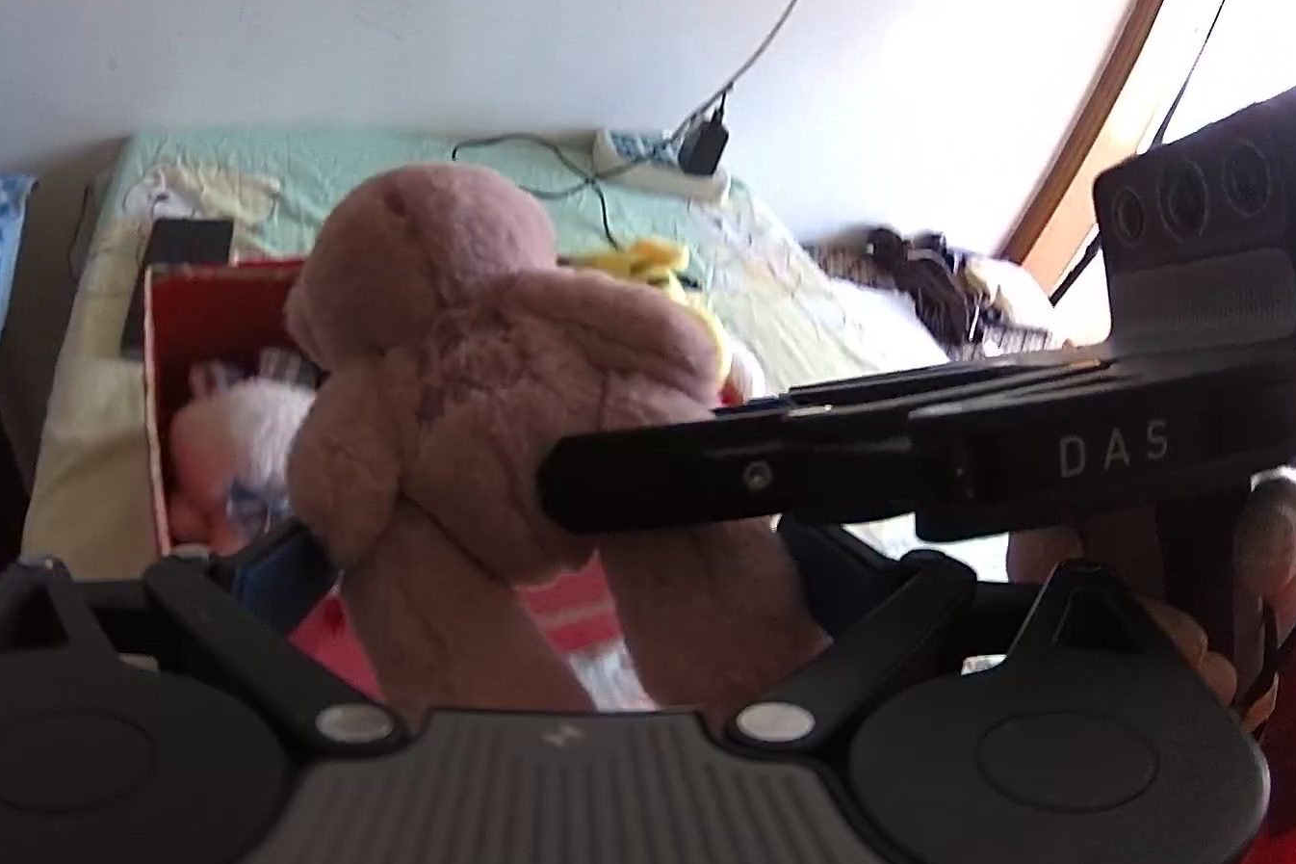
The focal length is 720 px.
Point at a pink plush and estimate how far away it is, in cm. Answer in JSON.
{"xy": [462, 353], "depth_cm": 13.4}
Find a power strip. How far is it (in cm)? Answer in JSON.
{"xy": [618, 148], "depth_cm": 84.7}
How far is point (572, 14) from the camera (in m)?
0.76
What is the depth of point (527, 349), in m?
0.13
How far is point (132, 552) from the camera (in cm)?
32.4
